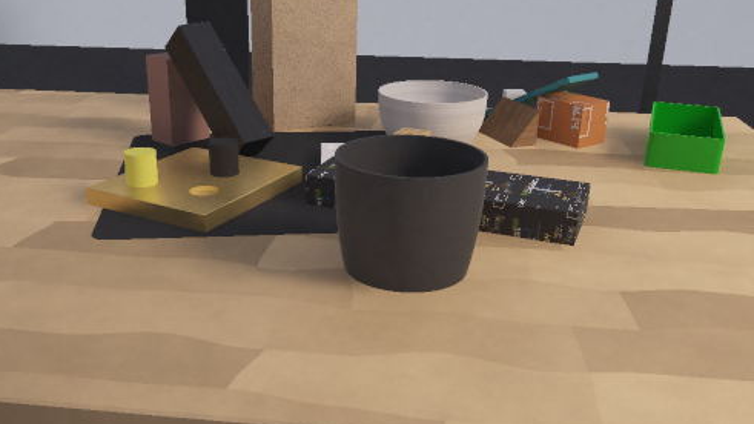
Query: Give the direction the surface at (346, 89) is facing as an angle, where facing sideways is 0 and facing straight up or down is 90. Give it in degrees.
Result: 0
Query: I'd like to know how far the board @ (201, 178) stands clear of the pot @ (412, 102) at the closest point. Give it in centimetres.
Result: 15.0
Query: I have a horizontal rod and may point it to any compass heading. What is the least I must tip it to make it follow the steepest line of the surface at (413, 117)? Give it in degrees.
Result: 84
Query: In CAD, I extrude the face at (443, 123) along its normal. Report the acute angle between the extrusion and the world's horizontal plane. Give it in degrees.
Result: 8
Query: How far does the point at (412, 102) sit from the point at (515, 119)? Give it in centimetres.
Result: 14.6
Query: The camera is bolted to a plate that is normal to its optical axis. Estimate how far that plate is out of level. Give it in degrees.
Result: 70
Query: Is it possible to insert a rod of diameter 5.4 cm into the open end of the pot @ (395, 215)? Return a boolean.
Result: true
